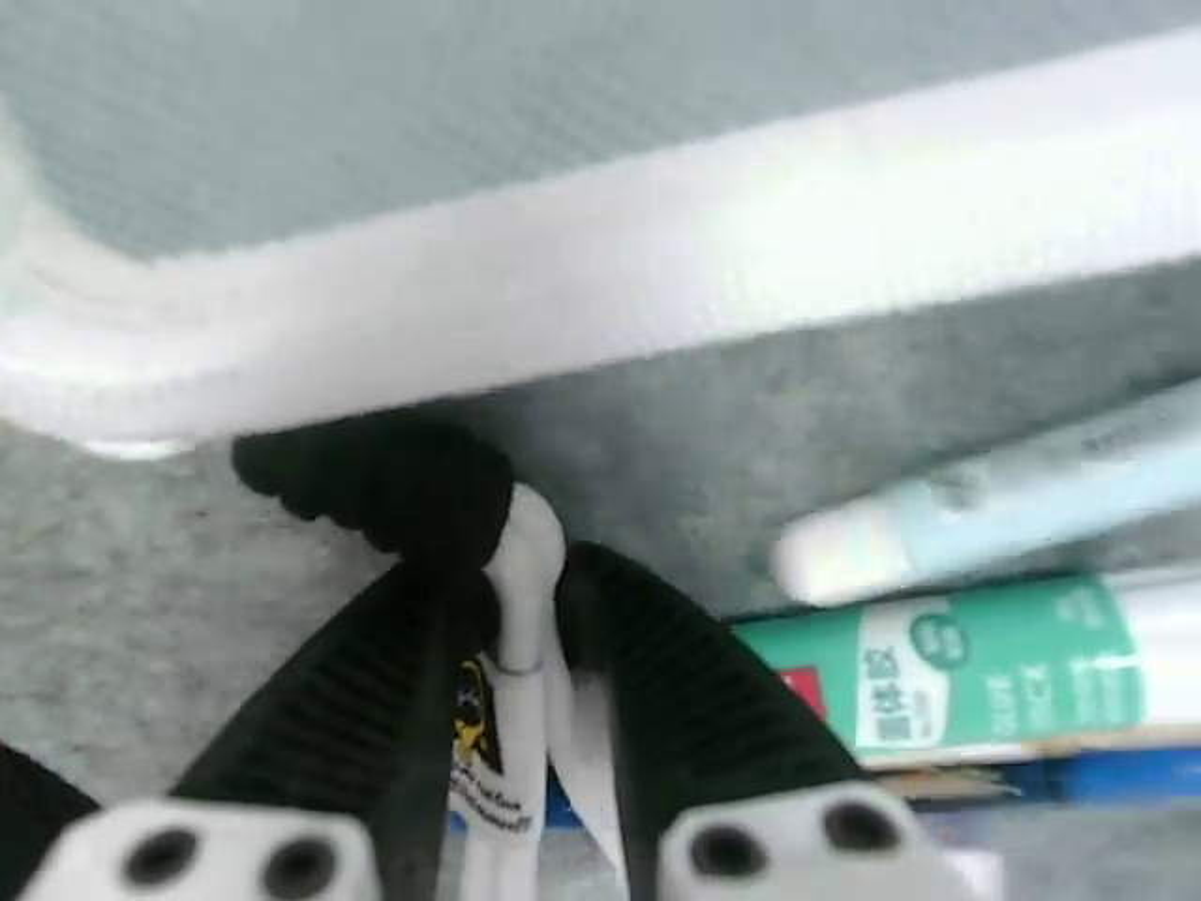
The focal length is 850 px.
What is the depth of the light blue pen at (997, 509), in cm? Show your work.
True size ~ 1.3 cm
Edge pixels: (980, 455), (1014, 558)
Size in pixels = sqrt((1014 - 980)**2 + (558 - 455)**2) = 108 px
Distance = focal length * true size / size in pixels = 850 * 1.3 / 108 = 10.2 cm
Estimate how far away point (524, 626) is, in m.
0.118
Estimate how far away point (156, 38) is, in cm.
8.5
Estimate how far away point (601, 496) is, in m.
0.112
